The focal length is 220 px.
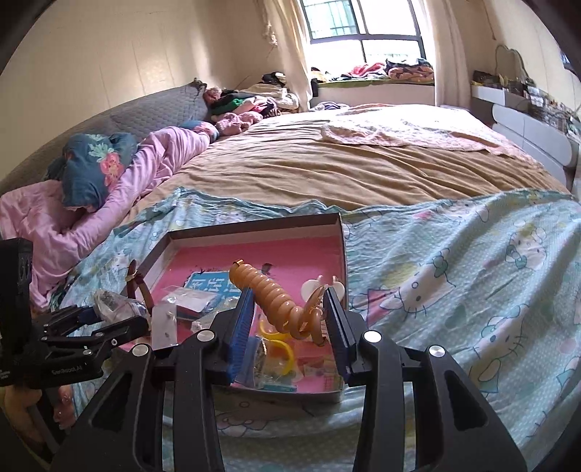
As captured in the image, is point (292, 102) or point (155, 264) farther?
point (292, 102)

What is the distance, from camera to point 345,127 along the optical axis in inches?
28.31

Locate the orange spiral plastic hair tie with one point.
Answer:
[276,301]

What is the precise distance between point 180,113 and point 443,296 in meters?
2.114

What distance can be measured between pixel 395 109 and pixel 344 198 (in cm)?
116.2

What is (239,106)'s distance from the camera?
1729mm

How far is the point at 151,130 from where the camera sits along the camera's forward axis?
1337 millimetres

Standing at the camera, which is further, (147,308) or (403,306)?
(147,308)

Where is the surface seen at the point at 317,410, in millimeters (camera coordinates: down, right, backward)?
(139, 23, -141)

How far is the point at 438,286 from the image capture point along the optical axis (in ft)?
0.654

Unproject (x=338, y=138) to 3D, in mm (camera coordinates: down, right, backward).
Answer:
(-330, 166, -669)

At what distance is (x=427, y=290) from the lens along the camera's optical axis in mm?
199

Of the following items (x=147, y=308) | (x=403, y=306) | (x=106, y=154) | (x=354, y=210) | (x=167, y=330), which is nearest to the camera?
(x=403, y=306)

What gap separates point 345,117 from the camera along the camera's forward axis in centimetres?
104.9

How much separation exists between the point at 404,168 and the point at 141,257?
0.613 m

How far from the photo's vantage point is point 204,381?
5.3 centimetres

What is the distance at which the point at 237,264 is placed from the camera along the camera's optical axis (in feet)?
0.475

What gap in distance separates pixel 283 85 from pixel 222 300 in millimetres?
2656
